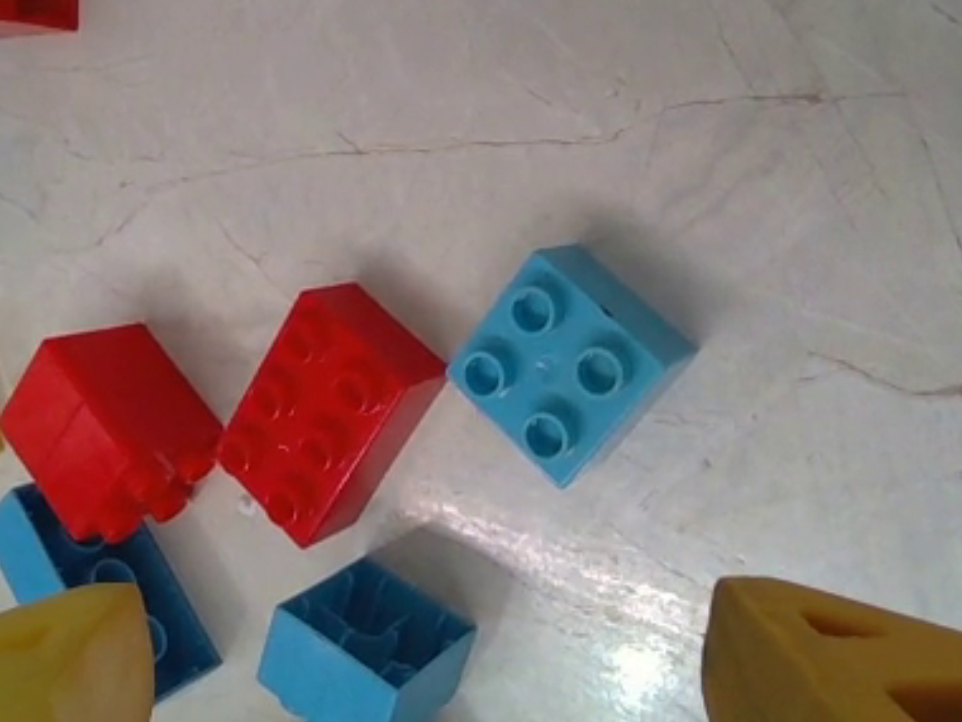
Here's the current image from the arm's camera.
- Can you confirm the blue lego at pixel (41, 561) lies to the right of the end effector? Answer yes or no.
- No.
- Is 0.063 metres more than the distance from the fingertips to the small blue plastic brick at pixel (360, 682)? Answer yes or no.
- No.
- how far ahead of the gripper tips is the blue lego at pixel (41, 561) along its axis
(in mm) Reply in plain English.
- Moving straight along its axis, the tool tip reaches the level of the blue lego at pixel (41, 561) after 119 millimetres.
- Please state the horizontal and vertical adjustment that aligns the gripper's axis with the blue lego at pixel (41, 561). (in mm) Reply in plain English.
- To center the blue lego at pixel (41, 561) on the tool axis, the gripper moves 93 millimetres to the left and 102 millimetres down.
